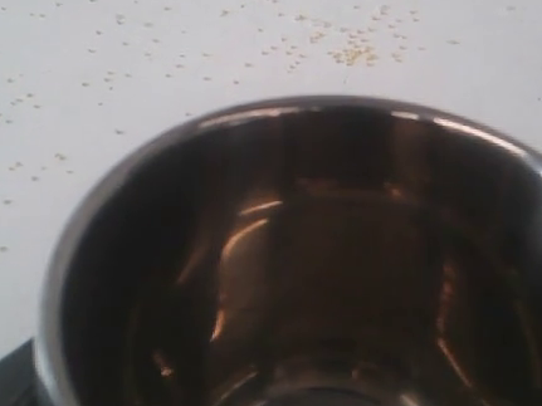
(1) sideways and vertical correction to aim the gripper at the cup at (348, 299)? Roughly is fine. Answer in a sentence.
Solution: Move 4 mm right and 2 mm up.
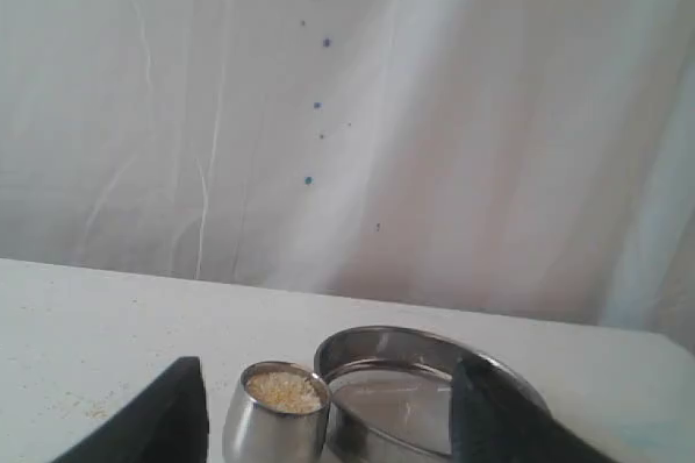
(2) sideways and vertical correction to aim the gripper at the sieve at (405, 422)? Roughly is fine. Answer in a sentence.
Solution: Move 75 mm right and 267 mm down.
